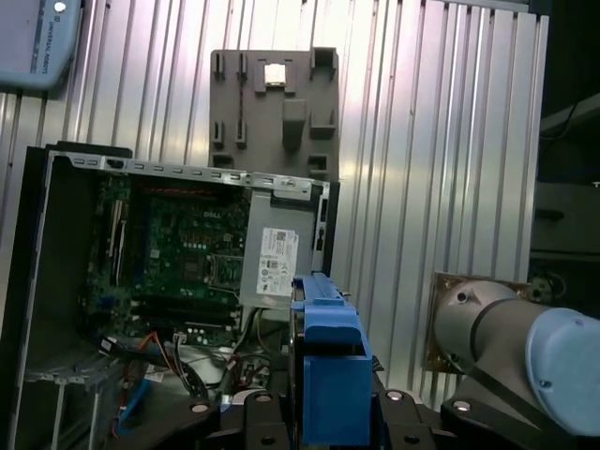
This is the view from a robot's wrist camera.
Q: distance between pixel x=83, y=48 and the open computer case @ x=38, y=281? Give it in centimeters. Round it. 40 centimeters
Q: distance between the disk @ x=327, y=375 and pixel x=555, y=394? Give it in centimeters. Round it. 39 centimeters
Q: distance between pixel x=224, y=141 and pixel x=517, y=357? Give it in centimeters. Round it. 50 centimeters
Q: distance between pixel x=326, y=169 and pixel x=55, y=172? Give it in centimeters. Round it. 36 centimeters
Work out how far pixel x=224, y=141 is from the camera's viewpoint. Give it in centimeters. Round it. 59 centimeters
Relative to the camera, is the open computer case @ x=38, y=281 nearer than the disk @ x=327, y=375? No
